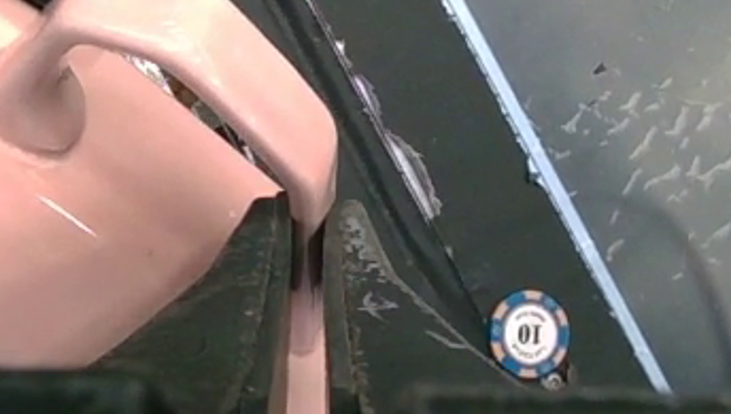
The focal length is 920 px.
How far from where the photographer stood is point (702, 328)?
47.4cm

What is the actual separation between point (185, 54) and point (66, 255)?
4.0 centimetres

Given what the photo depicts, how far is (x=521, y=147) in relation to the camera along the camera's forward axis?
0.445 m

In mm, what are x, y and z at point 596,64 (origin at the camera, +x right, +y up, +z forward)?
(115, 72, 458)

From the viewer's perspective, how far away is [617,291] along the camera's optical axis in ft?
1.513

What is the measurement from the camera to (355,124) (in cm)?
42.5

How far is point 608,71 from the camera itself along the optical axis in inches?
18.11

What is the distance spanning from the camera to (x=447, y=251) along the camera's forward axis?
435 millimetres

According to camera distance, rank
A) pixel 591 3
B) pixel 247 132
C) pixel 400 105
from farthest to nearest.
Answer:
pixel 591 3, pixel 400 105, pixel 247 132

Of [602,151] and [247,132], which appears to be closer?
[247,132]

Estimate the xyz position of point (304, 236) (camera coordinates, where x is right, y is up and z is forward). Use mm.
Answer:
(-9, -4, 133)

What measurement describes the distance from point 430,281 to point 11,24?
0.319 metres

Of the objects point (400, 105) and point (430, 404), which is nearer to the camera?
point (430, 404)

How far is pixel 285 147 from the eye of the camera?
122mm

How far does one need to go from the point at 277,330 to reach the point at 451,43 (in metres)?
0.358

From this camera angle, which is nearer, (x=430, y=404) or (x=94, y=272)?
(x=430, y=404)

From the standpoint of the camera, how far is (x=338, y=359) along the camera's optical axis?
0.086 metres

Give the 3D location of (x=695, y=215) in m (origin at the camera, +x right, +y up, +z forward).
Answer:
(0.166, -0.003, 0.473)

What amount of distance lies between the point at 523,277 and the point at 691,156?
0.112 m

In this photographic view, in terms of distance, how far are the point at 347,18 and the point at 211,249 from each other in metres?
0.291

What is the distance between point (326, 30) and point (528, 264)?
0.147m

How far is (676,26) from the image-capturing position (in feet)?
1.545

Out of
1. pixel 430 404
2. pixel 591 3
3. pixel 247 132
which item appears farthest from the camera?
pixel 591 3
